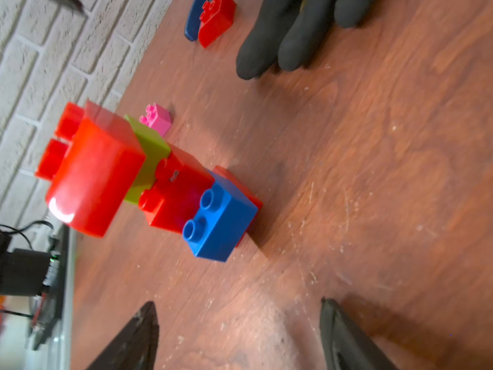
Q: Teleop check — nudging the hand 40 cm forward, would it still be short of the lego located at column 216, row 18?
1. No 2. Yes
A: 1.
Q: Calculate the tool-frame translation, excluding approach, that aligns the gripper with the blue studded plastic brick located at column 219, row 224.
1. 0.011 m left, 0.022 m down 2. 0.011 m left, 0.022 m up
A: 2.
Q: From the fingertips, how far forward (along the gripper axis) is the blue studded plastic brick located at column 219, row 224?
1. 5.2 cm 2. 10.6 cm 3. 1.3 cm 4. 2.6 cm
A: 4.
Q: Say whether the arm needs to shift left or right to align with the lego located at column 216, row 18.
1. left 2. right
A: 1.
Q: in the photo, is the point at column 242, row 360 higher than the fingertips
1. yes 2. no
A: 2.
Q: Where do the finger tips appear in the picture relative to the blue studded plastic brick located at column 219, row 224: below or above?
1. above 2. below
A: 2.
